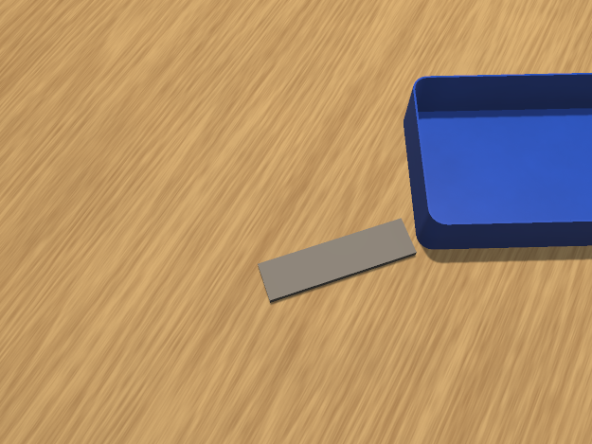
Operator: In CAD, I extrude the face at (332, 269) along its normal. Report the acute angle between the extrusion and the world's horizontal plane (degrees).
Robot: 90
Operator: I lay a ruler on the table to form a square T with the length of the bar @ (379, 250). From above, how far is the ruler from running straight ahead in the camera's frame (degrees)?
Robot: 19
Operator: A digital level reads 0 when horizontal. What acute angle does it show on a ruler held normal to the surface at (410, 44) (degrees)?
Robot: 90
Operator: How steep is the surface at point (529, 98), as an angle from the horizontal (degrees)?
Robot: 90
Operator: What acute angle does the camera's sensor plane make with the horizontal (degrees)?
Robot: 24
